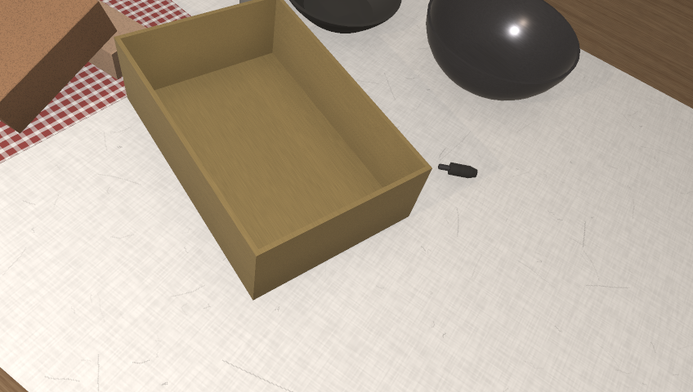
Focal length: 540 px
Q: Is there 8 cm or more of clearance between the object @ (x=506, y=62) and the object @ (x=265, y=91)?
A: yes
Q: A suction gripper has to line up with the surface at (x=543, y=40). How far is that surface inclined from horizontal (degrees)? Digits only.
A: 59
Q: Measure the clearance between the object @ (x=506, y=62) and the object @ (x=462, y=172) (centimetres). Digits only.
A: 8
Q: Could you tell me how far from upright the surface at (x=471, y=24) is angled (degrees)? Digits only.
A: 43
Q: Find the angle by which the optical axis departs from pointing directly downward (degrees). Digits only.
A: 36
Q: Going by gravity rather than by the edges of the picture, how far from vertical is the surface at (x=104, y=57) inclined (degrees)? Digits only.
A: 0
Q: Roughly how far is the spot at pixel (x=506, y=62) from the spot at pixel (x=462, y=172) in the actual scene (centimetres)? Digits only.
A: 19
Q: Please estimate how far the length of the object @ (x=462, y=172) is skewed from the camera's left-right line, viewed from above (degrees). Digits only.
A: 6
